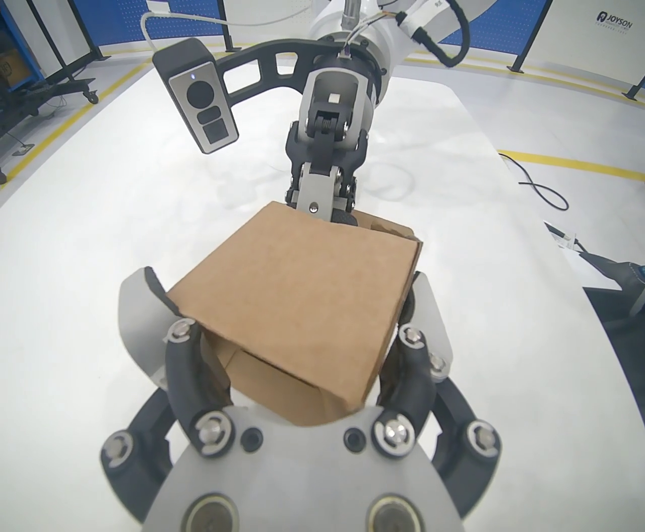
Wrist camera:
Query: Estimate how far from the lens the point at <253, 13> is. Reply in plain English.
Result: 212.5 centimeters or so.
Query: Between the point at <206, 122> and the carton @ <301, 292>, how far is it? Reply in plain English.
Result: I get 15.2 centimeters.
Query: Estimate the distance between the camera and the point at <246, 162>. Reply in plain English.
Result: It's 28.1 centimeters away.
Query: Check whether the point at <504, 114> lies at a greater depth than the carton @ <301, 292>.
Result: Yep.
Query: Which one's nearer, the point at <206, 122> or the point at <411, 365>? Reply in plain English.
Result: The point at <411, 365> is closest.
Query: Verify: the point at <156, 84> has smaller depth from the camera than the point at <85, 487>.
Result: Nope.
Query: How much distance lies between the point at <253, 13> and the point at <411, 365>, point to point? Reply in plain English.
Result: The distance is about 326.4 centimeters.
